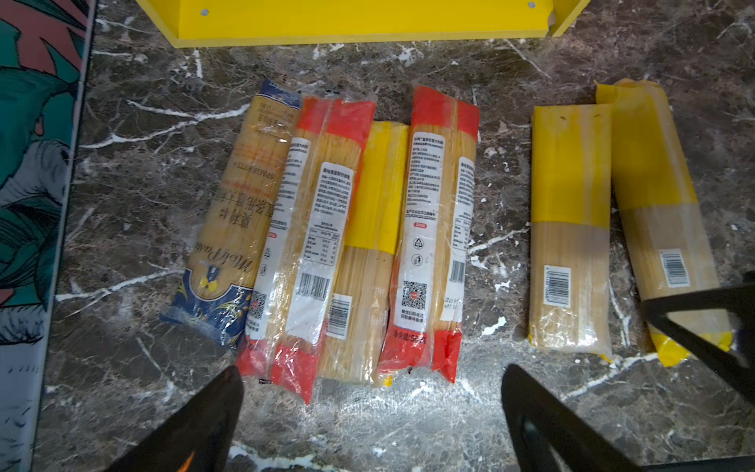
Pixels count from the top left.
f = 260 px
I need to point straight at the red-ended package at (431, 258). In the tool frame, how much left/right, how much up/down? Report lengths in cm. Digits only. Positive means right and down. [5.9, 5.3]
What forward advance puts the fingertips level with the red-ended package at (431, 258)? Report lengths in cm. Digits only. 15.7
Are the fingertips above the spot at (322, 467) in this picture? yes
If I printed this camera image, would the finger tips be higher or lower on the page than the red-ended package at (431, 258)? lower
